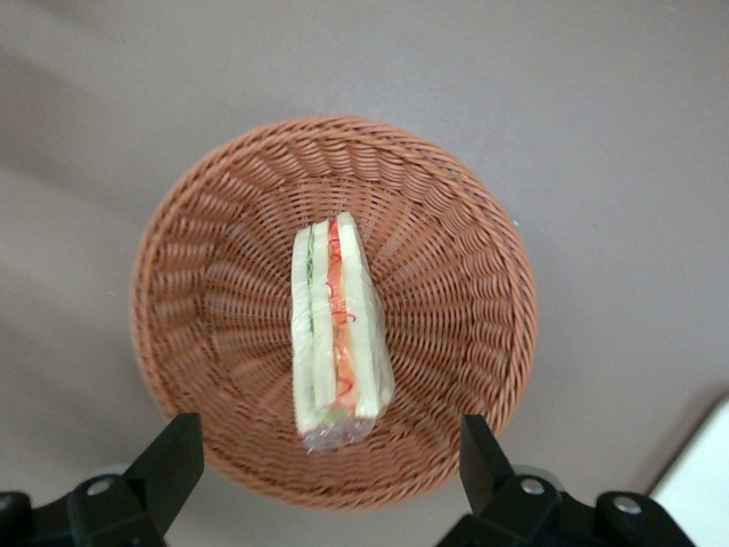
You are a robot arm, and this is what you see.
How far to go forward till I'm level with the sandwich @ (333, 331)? 107 millimetres
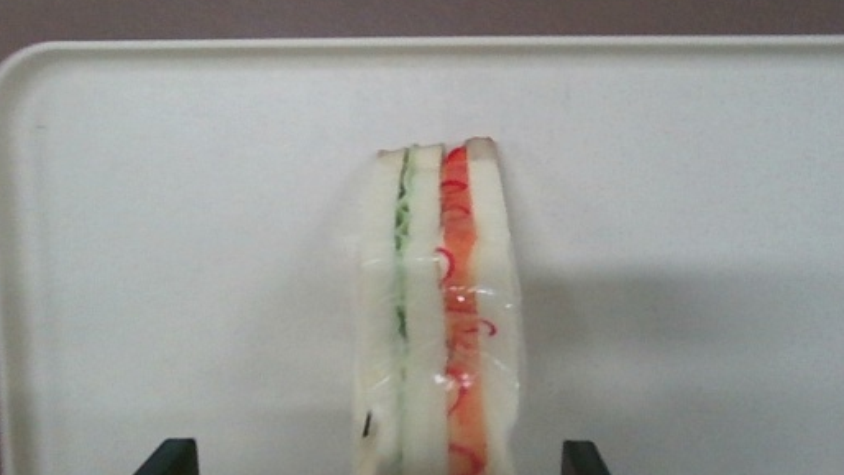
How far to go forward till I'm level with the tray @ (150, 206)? 109 millimetres
